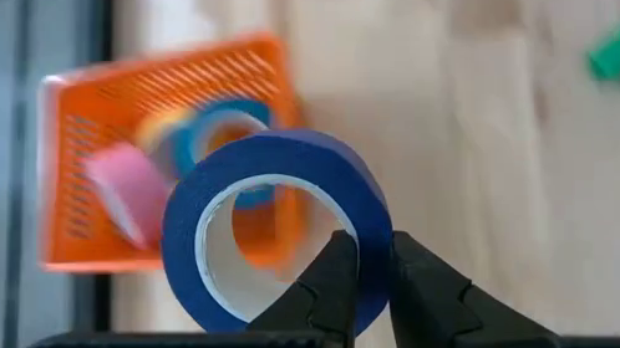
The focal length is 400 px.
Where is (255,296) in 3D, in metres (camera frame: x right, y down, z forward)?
(-0.016, 0.036, 0.118)

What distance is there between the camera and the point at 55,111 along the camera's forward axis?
0.249 m

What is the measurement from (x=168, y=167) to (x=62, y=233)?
0.233 feet

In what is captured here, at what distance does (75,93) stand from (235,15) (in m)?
0.111

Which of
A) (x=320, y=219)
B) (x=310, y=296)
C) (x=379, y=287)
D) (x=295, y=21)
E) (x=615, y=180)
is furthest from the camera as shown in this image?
(x=295, y=21)

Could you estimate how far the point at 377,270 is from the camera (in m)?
0.098

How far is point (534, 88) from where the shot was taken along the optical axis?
0.205m

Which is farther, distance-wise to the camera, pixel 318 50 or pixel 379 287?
pixel 318 50

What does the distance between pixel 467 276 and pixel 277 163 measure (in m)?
0.150

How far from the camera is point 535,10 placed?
21.1 cm

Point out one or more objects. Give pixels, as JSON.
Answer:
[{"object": "blue tape roll", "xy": [275, 230]}]

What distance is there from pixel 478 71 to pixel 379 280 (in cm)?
16.3

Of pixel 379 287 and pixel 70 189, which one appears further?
pixel 70 189

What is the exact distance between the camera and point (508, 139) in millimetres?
207

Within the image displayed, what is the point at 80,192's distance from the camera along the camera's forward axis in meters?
0.251

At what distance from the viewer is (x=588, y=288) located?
18.4 centimetres

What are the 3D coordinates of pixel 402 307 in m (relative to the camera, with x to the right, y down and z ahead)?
(0.020, 0.029, 0.086)

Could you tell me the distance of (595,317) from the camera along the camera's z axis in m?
0.181
